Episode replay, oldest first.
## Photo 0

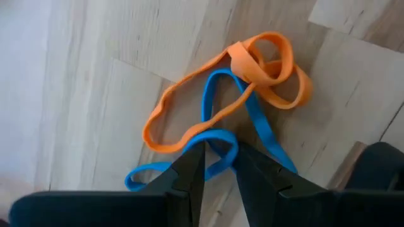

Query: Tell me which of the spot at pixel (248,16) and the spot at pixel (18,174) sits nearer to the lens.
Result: The spot at pixel (248,16)
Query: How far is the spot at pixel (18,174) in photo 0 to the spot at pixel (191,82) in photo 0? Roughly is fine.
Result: 16cm
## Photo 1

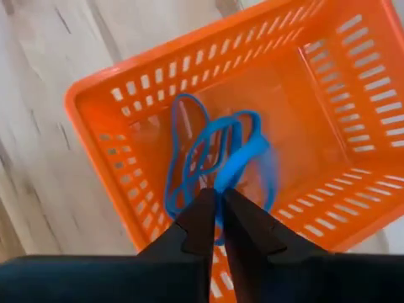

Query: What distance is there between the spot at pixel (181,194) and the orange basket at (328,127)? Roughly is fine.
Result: 11cm
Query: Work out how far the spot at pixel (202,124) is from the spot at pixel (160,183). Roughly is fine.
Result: 4cm
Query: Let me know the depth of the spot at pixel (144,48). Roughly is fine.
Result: 16cm
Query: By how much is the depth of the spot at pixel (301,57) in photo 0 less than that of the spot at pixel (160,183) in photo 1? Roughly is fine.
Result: 7cm
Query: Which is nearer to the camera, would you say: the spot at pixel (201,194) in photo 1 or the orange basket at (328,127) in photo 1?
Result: The spot at pixel (201,194) in photo 1
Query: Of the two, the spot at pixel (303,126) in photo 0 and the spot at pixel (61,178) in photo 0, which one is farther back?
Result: The spot at pixel (61,178) in photo 0
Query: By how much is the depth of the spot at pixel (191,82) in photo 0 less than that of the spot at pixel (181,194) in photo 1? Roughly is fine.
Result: 6cm
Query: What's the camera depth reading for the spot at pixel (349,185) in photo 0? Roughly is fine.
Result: 10cm
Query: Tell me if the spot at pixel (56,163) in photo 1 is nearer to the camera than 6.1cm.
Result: No
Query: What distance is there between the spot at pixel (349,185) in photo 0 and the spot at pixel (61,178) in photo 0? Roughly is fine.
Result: 18cm
